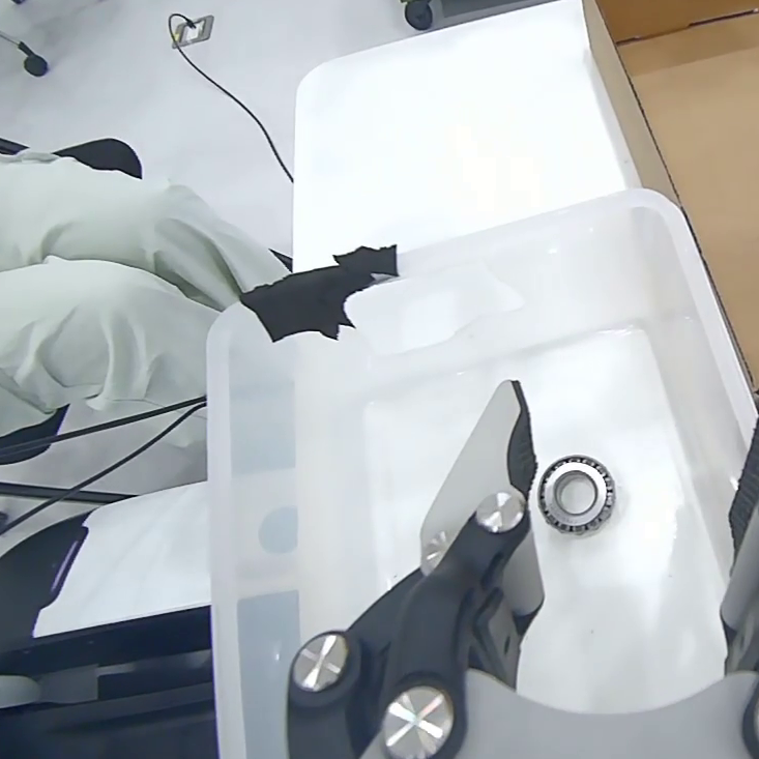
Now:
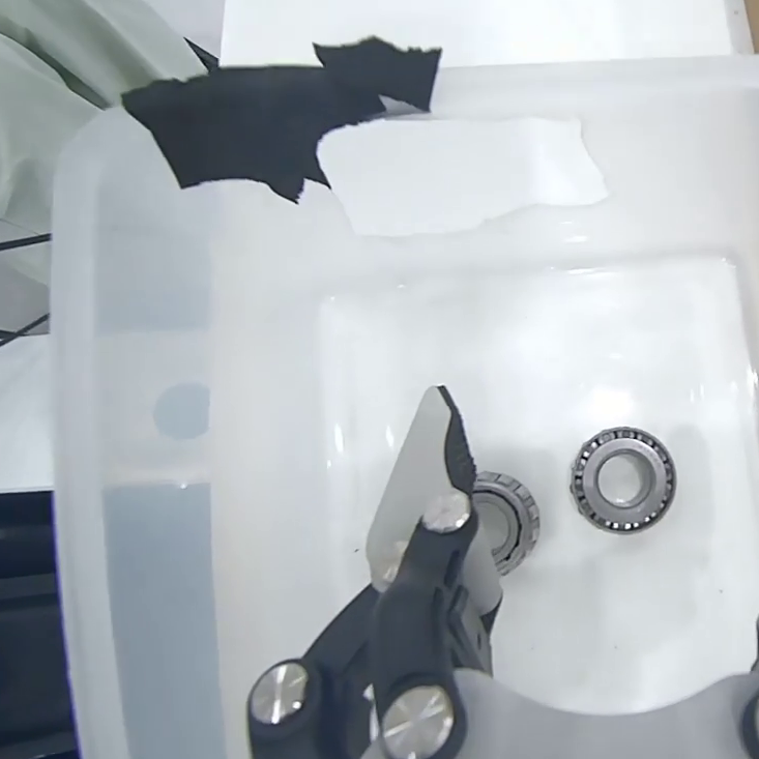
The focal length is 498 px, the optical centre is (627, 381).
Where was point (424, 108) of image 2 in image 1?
[396, 275]
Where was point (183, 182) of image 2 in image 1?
[274, 339]
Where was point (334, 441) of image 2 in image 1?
[379, 501]
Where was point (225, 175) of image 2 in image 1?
[297, 330]
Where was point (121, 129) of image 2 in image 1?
[239, 313]
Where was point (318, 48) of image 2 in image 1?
[336, 256]
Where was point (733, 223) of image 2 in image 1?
[630, 300]
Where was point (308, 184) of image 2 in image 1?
[341, 328]
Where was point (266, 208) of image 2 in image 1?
[322, 346]
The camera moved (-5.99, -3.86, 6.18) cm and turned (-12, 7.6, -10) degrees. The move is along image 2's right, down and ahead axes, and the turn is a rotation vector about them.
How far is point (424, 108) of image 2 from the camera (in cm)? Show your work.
In image 1: (396, 275)
Lens distortion: small
Corrected for the turn = (396, 275) rotated by (12, -7.6, 10) degrees = (322, 93)
Shift in x = 322 - 424 = -102 px
Pixels from centre = 322 - 627 = -305 px
Depth = (focal length * move right - pixels from centre * move ahead) / shift = (498 * (-5.99) - (-305) * 6.18) / (-102) = (-2983.02 - (-1884.9)) / (-102) = -1098.12 / (-102) = 10.8 cm
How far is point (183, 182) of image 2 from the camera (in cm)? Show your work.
In image 1: (274, 339)
Lens distortion: too large to triangulate
Estimated depth ~ 11.5 cm
